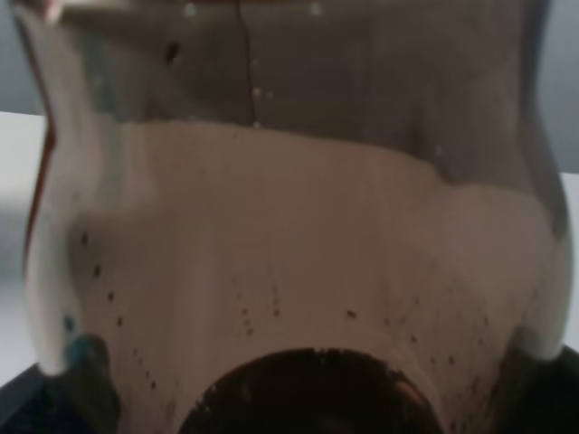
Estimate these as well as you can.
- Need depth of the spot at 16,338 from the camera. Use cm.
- 26.3 cm
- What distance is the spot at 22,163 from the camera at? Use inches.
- 14.4 in
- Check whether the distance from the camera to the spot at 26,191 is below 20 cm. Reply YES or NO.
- NO
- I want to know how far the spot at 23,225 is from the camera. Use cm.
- 32.0 cm
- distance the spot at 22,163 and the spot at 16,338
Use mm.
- 147 mm
